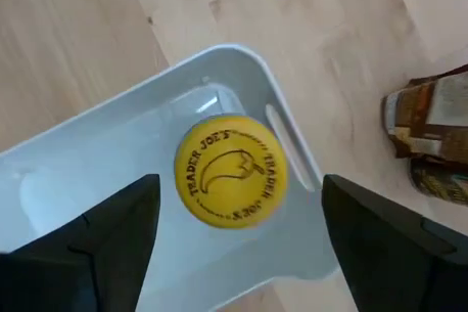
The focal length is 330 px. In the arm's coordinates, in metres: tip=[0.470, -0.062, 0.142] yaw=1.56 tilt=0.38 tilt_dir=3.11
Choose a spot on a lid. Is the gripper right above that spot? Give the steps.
Lid: pixel (230, 160)
Going straight down, the gripper lands at: (235, 176)
Error right in the image: about -0.002 m
Error up in the image: about 0.007 m
Image right, in the arm's axes = (cos(yaw), sin(yaw)) = (cos(1.56), sin(1.56)) = (0.011, 1.000)
Image up, in the arm's axes = (-sin(yaw), cos(yaw)) = (-1.000, 0.011)
Move = error right * image right + error up * image up = -0.002 * (0.011, 1.000) + 0.007 * (-1.000, 0.011) = (-0.007, -0.002) m
Goal = tip + move = (0.470, -0.062) + (-0.007, -0.002) = (0.463, -0.064) m
Distance to move = sqrt((-0.007)^2 + (-0.002)^2) = 0.007 m
Lined up (within 0.02 m)? 0.007 < 0.02, so yes
